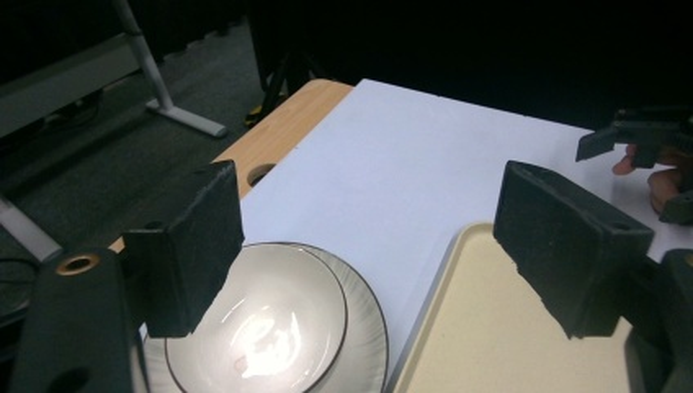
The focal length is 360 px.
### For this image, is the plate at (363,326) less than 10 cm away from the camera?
no

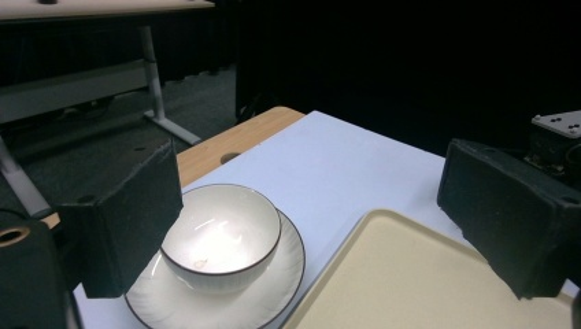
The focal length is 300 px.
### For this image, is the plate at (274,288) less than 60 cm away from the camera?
yes

